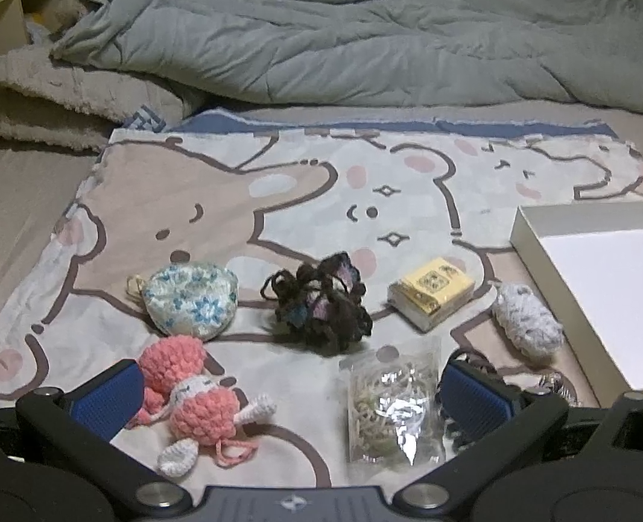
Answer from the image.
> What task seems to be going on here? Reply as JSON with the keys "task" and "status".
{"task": "picking up small items from the cloth, possibly to put them in the open box", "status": "nothing is held in the gripper and the visible part of the box is empty"}
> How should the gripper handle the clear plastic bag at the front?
Pinch it gently around its filled middle, since the thin plastic is slippery and could tear.
> Give the depth of the yellow tissue pack at (432, 293) relative to the camera. Measure in metres.
About 0.420m.
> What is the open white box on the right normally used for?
It is normally used for holding or storing small items.
> The floral pouch at (191, 305) and the bear-print blanket at (294, 193): which is further from the camera?
The bear-print blanket.
